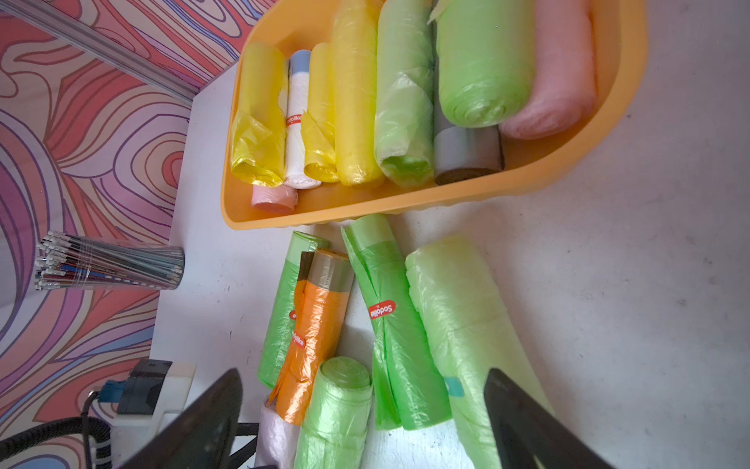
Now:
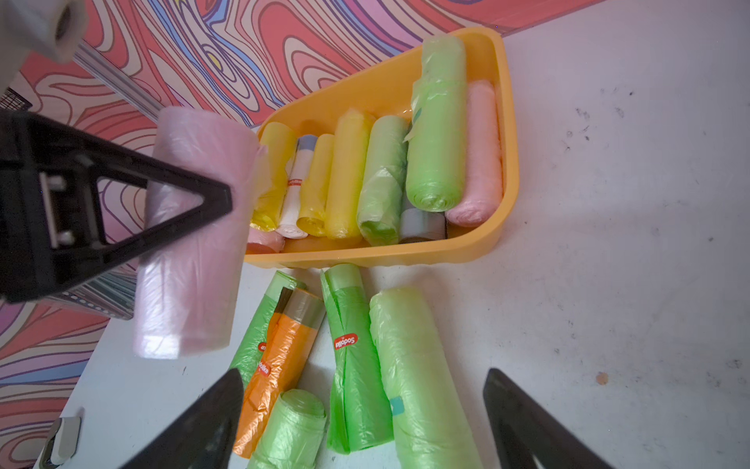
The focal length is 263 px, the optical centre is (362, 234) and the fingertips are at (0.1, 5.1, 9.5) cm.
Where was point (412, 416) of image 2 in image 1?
[475, 403]
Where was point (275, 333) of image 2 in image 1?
[303, 302]
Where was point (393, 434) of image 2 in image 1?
[451, 413]
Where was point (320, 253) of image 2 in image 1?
[337, 210]
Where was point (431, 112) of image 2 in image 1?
out of view
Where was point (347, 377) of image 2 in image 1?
[389, 352]
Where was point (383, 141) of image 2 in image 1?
[397, 33]
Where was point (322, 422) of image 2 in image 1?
[368, 393]
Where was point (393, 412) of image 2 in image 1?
[449, 391]
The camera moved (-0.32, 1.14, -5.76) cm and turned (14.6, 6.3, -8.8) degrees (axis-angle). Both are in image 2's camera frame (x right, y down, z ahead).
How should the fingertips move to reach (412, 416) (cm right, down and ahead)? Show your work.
In image 1: (475, 403)
Lens distortion: small
Corrected for the turn = (475, 403) rotated by (-14.6, -6.3, 8.8) degrees = (427, 527)
Shift in y = 527 − 416 = 111 px
Pixels from centre = 527 − 234 = 293 px
Depth = (focal length × move down − pixels from centre × move ahead) / shift = (263 × 1.14 − 293 × (-5.76)) / 111 = (299.82 − (-1687.68)) / 111 = 1987.5 / 111 = 17.9 cm
Right of the camera ≈ 3.4 cm
Down from the camera ≈ 11.6 cm
From the fingertips = (right, down, depth) − fingertips = (3.4, 11.6, 17.9) − (0.1, 5.1, 9.5) = (3.3, 6.5, 8.4) cm
Between the fingers? no
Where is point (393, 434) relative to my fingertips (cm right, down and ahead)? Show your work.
In image 1: (451, 413)
Lens distortion: small
Corrected for the turn = (451, 413) rotated by (-14.6, -6.3, 8.8) degrees = (398, 540)
Shift in y = 540 − 434 = 106 px
Pixels from centre = 540 − 234 = 306 px
Depth = (focal length × move down − pixels from centre × move ahead) / shift = (263 × 1.14 − 306 × (-5.76)) / 106 = (299.82 − (-1762.56)) / 106 = 2062.38 / 106 = 19.5 cm
Right of the camera ≈ 2.3 cm
Down from the camera ≈ 13.9 cm
From the fingertips = (right, down, depth) − fingertips = (2.3, 13.9, 19.5) − (0.1, 5.1, 9.5) = (2.2, 8.8, 10.0) cm
Between the fingers? no
